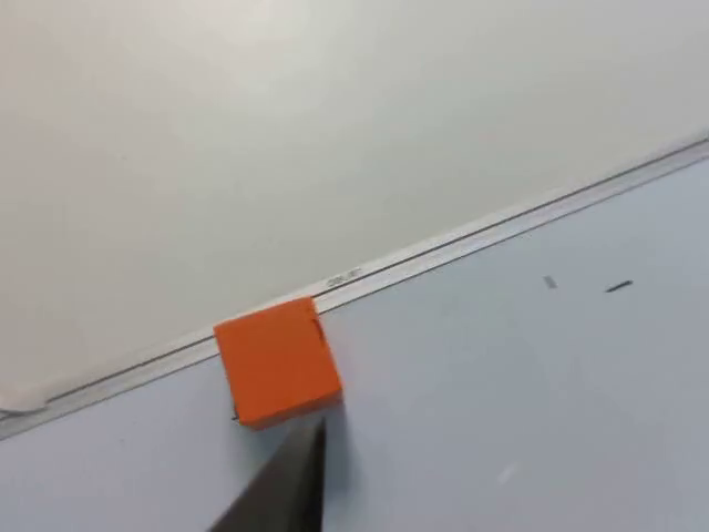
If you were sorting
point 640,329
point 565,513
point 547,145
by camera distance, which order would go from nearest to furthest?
point 565,513 → point 640,329 → point 547,145

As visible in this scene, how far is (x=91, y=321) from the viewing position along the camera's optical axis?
0.378 metres

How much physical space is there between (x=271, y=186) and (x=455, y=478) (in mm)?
197

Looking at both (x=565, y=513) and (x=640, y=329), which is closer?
(x=565, y=513)

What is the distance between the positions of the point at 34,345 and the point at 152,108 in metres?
0.159

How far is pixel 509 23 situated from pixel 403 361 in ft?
0.784

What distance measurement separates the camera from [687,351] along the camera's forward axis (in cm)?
37.3

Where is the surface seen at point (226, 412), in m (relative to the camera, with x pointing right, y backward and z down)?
(-0.067, -0.360, 0.068)

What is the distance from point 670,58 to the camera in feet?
1.447

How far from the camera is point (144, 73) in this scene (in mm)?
428

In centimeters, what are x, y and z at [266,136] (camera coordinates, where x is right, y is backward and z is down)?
(-5.3, -41.7, -9.2)

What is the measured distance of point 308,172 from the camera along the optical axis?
0.410 meters

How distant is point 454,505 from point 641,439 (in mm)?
105

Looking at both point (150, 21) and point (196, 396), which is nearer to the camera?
point (196, 396)

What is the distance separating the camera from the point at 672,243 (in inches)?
15.49

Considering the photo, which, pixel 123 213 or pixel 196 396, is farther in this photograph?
pixel 123 213

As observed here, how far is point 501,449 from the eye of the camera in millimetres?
355

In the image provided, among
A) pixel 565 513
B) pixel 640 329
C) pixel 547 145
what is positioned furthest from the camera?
pixel 547 145

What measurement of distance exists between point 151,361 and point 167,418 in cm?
3.3

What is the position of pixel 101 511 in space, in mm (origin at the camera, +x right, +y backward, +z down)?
(-127, -345, 114)

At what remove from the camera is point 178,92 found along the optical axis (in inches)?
16.73

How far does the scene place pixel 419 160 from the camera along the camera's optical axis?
1.358 feet

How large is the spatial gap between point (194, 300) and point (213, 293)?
0.011m
